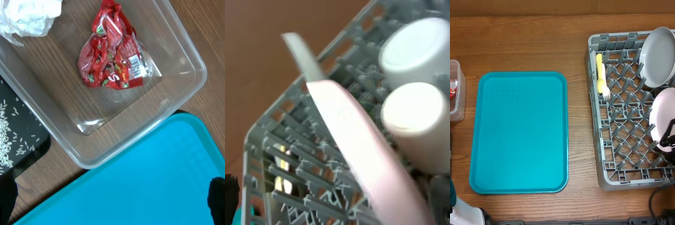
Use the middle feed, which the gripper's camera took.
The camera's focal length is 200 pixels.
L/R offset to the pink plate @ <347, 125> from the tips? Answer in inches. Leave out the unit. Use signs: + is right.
0.5
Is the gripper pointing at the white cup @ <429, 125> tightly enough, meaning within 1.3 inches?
no
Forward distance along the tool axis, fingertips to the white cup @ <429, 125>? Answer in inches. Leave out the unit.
2.9
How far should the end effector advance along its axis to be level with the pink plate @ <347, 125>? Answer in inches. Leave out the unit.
3.2
